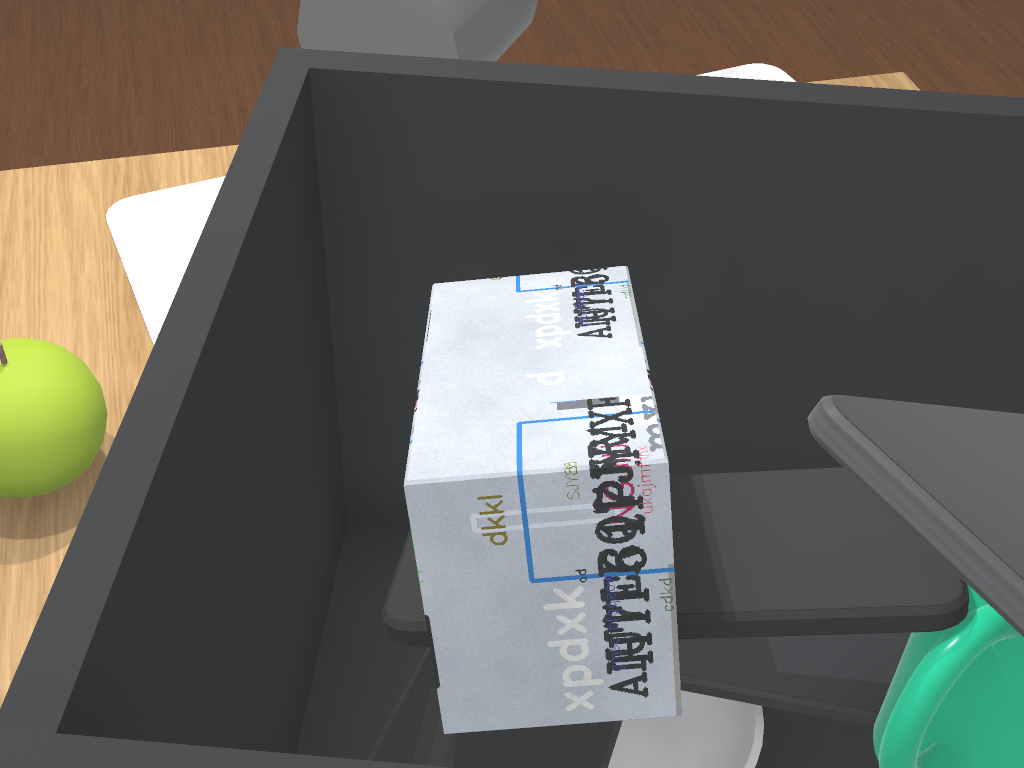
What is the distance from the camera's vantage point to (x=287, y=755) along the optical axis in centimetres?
23.0

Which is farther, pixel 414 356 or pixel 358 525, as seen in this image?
pixel 358 525

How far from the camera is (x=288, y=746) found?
45.6 cm

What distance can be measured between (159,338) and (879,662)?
281 mm

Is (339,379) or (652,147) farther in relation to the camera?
(339,379)

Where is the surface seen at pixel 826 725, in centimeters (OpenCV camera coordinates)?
(11.9, 12.9, 48.7)

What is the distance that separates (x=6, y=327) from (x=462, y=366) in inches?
14.74

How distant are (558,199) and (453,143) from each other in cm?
4.0

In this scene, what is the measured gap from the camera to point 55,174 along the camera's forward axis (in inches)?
29.18

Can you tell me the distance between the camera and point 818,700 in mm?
443

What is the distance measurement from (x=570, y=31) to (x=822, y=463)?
7.388ft

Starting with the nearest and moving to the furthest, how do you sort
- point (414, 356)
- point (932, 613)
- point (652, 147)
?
point (932, 613)
point (652, 147)
point (414, 356)

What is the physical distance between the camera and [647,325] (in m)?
0.47

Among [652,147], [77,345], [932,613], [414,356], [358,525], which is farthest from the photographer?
[77,345]

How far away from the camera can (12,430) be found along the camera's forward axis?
1.707 ft

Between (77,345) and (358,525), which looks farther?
(77,345)

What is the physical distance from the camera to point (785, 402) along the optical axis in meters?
0.48

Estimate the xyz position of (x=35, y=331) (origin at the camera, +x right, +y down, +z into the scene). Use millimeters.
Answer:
(-237, -26, 642)

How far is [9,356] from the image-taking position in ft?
1.75

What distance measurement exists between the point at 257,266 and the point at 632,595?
0.14m

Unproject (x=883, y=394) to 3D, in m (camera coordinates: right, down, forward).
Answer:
(0.137, 0.004, 0.478)

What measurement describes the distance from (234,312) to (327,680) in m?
0.21

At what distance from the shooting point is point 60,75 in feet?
8.01
